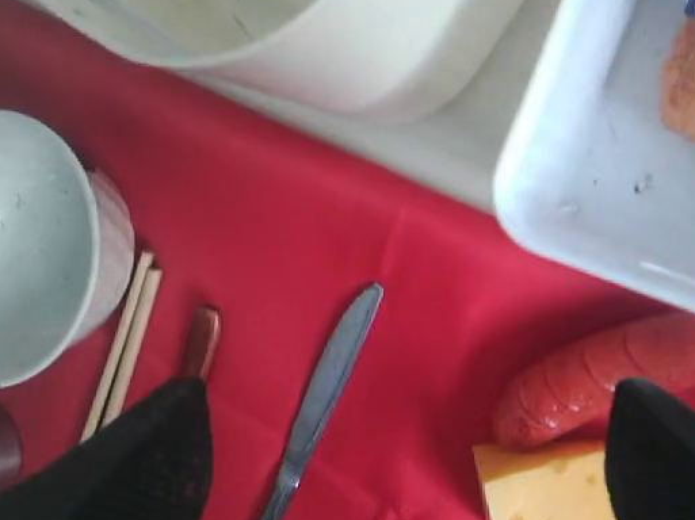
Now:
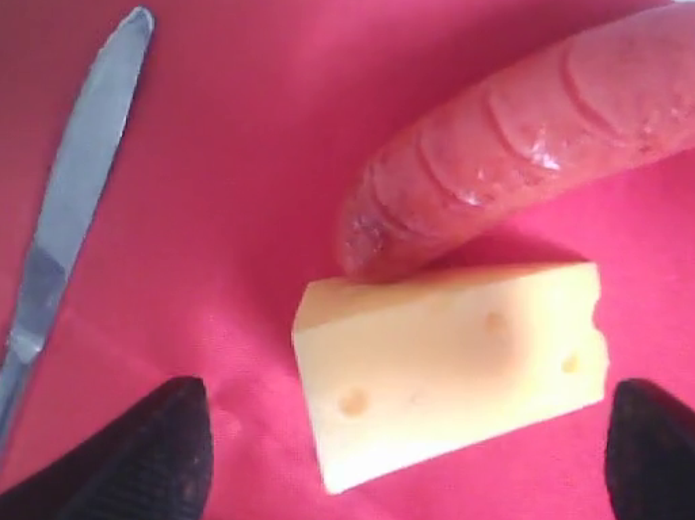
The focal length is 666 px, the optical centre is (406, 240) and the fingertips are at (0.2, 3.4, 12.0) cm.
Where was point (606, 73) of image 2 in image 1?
[647, 349]
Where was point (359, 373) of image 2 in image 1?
[519, 505]
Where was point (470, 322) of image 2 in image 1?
[579, 479]
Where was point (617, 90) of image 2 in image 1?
[653, 358]
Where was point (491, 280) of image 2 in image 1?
[588, 454]
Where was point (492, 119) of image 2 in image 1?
[586, 367]
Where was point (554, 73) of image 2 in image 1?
[619, 346]
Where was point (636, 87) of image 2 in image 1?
[663, 357]
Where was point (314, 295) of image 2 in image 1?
[484, 457]
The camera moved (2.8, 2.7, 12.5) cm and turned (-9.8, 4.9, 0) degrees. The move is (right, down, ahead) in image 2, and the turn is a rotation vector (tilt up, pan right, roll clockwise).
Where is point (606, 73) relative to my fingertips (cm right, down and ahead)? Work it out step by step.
Match in image 1: (647, 349)
Lens distortion: small
Corrected for the turn = (647, 349) rotated by (9.8, -4.9, 0) degrees = (582, 233)
Disparity in y = 233 - 73 = 160 px
Pixels from centre = 233 - 240 = -7 px
Depth = (focal length * move down - pixels from centre * move ahead) / disparity = (666 * 2.7 - (-7) * 12.5) / 160 = (1798.2 - (-87.5)) / 160 = 1885.7 / 160 = 11.8 cm
Right of the camera = (x - centre x) * depth / focal length = (606 - 406) * 11.8 / 666 = 3.5 cm
Down from the camera = (y - centre y) * depth / focal length = (73 - 240) * 11.8 / 666 = -3.0 cm
From the fingertips = (right, down, depth) - fingertips = (3.5, -3.0, 11.8) - (0.2, 3.4, 12.0) = (3.3, -6.4, -0.2) cm
Between the fingers? no
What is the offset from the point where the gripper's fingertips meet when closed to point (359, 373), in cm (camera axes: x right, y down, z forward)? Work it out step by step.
Match in image 1: (519, 505)
Lens distortion: small
Corrected for the turn = (519, 505) rotated by (9.8, -4.9, 0) degrees = (457, 378)
Disparity in x = 457 - 359 = 98 px
Pixels from centre = 457 - 406 = 51 px
Depth = (focal length * move right - pixels from centre * move ahead) / disparity = (666 * 2.8 - 51 * 12.5) / 98 = (1864.8 - 637.5) / 98 = 1227.3 / 98 = 12.5 cm
Right of the camera = (x - centre x) * depth / focal length = (359 - 406) * 12.5 / 666 = -0.9 cm
Down from the camera = (y - centre y) * depth / focal length = (373 - 240) * 12.5 / 666 = 2.5 cm
From the fingertips = (right, down, depth) - fingertips = (-0.9, 2.5, 12.5) - (0.2, 3.4, 12.0) = (-1.1, -0.9, 0.5) cm
Between the fingers? maybe
